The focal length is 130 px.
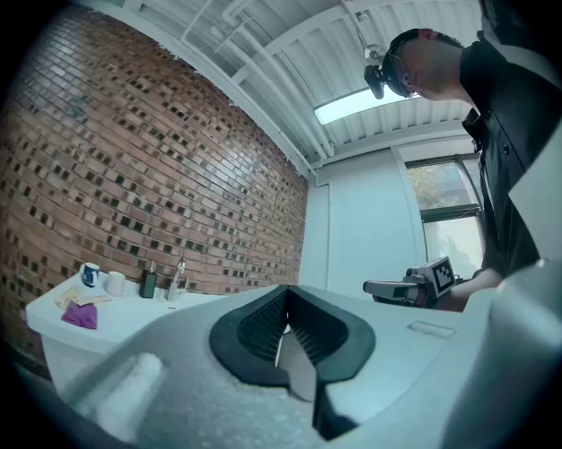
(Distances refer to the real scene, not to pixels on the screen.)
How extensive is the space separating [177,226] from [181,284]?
0.347 m

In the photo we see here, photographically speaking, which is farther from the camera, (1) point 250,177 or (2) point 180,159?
(1) point 250,177

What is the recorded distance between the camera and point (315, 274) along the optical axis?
1490mm

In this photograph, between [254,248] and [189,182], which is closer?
[189,182]

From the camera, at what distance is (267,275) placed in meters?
1.227

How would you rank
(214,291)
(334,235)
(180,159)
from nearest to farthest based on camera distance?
(180,159), (214,291), (334,235)

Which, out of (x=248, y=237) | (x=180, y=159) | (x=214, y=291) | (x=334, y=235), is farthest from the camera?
(x=334, y=235)

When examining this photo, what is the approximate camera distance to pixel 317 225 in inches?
67.31

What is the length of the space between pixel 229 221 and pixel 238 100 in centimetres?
119.0

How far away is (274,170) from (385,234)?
53.12 inches

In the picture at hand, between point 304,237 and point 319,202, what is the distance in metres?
0.513

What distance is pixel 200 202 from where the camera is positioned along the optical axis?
0.801 metres

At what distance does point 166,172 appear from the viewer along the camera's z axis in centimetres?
62.9

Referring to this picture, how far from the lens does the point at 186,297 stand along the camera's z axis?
644 millimetres

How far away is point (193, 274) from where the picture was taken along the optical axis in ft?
2.403

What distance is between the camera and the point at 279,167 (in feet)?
4.886

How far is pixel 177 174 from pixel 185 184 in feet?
0.259

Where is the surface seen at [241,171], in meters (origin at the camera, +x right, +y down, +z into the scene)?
(-0.336, -0.442, 1.063)

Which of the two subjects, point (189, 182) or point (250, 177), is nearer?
point (189, 182)

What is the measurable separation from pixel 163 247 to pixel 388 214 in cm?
188.9

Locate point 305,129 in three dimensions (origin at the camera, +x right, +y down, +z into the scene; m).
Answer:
(0.286, -1.123, 1.377)

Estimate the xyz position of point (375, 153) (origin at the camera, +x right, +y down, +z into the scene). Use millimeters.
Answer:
(1293, -968, 1483)

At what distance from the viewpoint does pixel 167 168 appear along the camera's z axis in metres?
0.631
